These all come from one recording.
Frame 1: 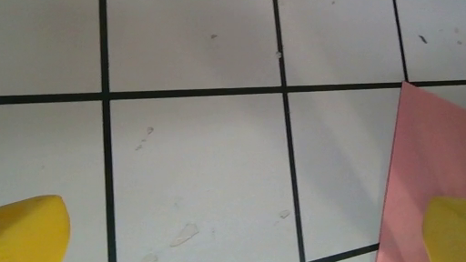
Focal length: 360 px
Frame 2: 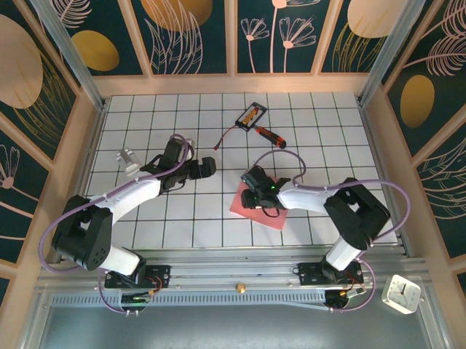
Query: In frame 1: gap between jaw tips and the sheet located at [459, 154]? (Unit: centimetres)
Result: The fingertips are 23.1 centimeters from the sheet located at [459, 154].
